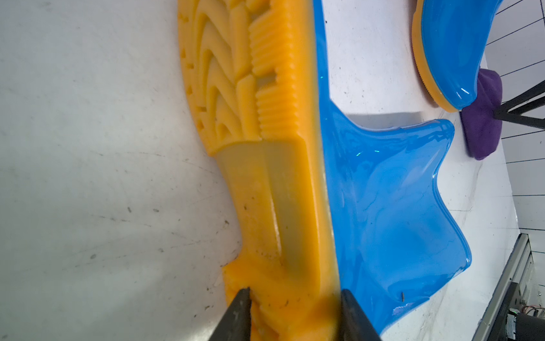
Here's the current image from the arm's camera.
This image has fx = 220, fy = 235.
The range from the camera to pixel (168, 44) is 11.7 cm.
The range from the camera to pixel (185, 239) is 11.3 cm.
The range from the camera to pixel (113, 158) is 10.1 cm.
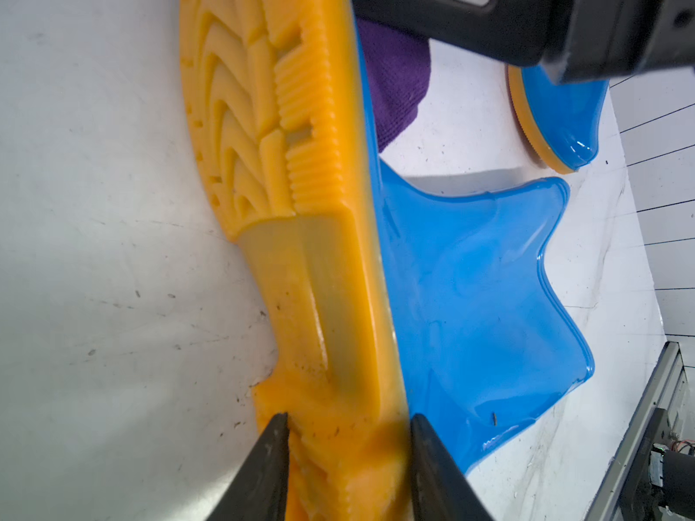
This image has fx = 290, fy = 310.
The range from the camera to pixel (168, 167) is 10.9 cm.
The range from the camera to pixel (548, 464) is 24.6 cm.
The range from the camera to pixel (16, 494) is 7.9 cm.
